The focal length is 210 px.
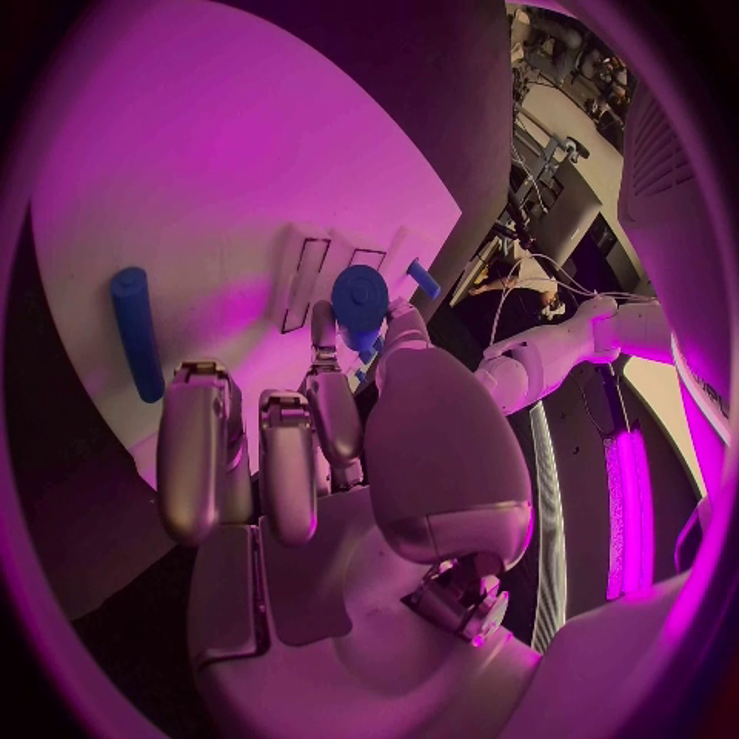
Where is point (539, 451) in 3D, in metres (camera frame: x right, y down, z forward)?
(2.262, 0.864, 2.020)

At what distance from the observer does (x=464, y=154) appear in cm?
16.2

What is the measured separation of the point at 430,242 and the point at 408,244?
0.075m

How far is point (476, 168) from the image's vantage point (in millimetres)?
201

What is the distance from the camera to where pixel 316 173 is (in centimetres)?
8.2

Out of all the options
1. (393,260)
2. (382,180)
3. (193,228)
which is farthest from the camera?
(393,260)

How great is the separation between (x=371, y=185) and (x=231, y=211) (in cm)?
8.7

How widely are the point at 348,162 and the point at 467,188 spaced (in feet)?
0.754

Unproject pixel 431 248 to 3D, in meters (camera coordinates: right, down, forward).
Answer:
(0.094, -0.134, 0.262)

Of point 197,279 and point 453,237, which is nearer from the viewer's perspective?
point 197,279

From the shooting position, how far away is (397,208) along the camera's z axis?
149 millimetres

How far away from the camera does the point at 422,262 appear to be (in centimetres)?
26.7

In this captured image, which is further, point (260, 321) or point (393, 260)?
point (393, 260)

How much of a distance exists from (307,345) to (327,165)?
12.4 centimetres

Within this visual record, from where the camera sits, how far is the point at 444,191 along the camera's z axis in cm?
18.3

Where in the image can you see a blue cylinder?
(136,331)

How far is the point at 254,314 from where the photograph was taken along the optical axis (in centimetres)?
11.3

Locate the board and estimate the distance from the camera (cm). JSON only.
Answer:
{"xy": [231, 168], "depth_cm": 5.4}

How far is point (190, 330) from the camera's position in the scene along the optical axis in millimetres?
81
